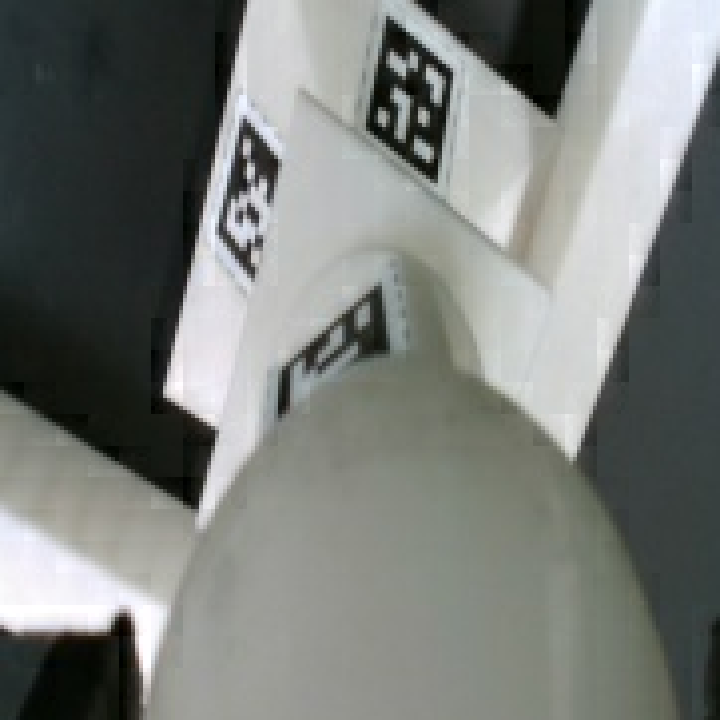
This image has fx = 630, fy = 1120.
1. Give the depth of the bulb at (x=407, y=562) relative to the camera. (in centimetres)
Approx. 5.3 cm.
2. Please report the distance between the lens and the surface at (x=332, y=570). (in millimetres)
Approx. 54 mm.
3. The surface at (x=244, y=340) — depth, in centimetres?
Approx. 12.5 cm.
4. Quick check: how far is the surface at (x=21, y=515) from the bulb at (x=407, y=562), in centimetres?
Approx. 14.7 cm.
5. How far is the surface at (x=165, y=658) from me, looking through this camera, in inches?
Approx. 2.5 in.
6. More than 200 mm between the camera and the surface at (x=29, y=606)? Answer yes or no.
No.
